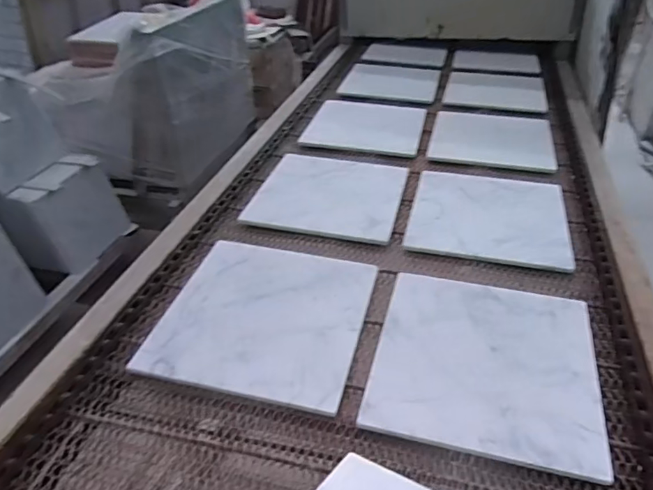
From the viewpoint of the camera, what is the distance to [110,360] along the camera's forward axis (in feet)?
2.402

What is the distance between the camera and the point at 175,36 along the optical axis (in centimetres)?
180.2

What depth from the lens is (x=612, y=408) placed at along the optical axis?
0.642 metres

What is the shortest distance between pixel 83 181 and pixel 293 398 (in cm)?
139.4

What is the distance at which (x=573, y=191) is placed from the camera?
3.491 feet

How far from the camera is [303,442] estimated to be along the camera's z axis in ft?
2.060

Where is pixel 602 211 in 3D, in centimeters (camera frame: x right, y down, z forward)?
(56.6, -6.9, 100.2)

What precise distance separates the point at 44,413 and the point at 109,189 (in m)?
1.336

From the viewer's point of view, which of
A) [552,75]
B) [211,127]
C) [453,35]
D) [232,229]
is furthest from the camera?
[211,127]

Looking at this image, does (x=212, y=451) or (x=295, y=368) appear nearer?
(x=212, y=451)

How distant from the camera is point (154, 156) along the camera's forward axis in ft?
6.405

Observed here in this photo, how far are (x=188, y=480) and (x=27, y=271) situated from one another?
124.8cm

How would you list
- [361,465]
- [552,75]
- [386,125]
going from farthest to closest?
[552,75] > [386,125] > [361,465]

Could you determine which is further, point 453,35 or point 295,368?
point 453,35

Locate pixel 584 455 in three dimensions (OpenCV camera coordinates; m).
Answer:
(0.304, 0.248, 0.576)

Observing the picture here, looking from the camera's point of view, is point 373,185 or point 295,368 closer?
point 295,368

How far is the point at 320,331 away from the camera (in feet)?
2.480

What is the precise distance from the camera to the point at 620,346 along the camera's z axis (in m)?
0.717

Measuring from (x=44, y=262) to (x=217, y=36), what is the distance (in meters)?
1.117

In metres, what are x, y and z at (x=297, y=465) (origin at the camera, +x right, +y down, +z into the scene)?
(-0.035, 0.266, 0.606)

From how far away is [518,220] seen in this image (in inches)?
37.73

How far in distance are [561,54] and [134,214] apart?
5.556 feet

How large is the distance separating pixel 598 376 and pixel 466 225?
14.57 inches
